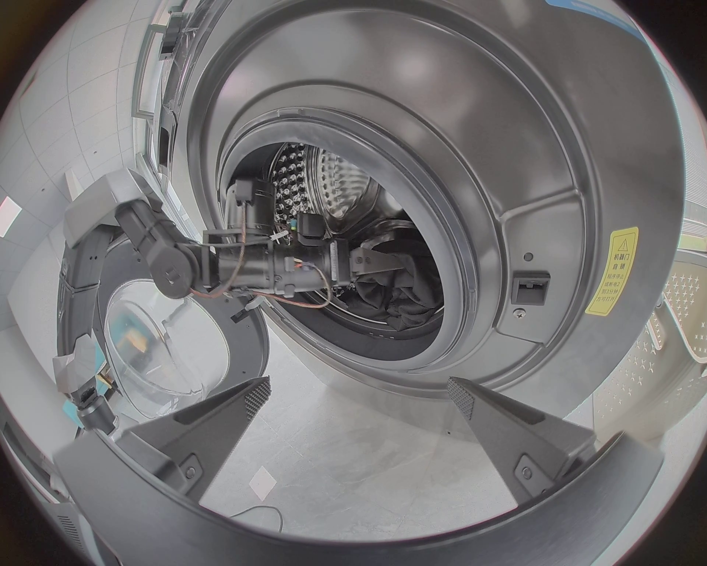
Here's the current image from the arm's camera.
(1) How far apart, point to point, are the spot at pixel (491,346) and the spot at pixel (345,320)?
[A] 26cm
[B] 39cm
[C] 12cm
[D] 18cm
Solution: [A] 26cm
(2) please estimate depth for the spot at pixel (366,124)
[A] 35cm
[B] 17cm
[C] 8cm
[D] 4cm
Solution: [C] 8cm
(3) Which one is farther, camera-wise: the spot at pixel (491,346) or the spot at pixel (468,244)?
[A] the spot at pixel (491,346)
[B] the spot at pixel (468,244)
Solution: [A] the spot at pixel (491,346)
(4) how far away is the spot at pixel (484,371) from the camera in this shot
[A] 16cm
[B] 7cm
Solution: [A] 16cm
